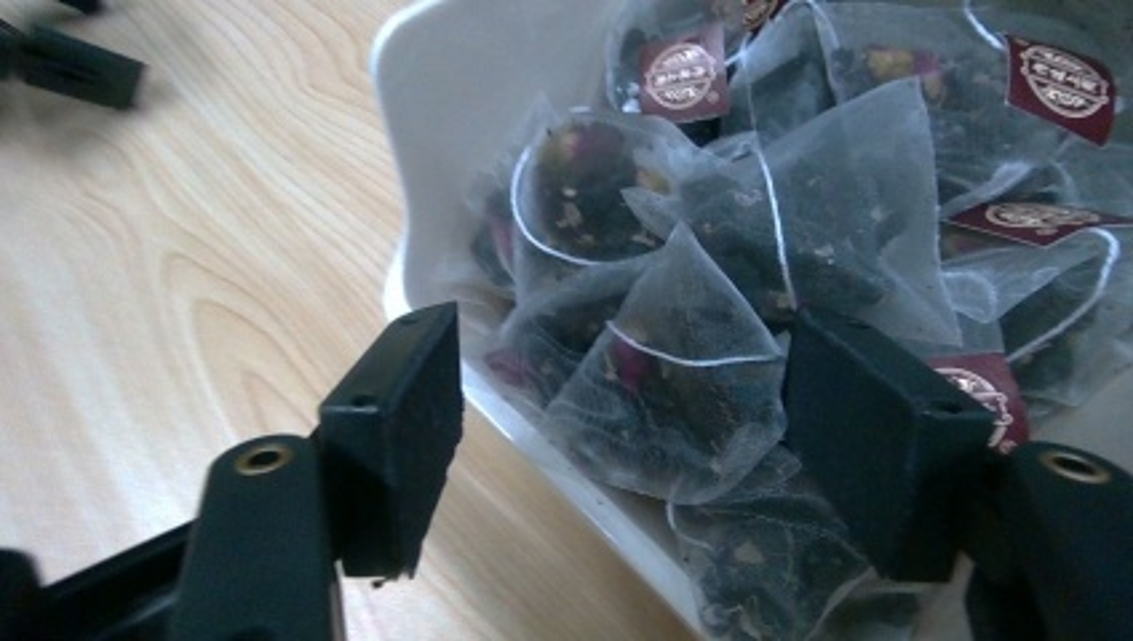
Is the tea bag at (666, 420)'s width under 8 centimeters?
Yes
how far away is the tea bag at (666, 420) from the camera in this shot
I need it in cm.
10.5 centimeters
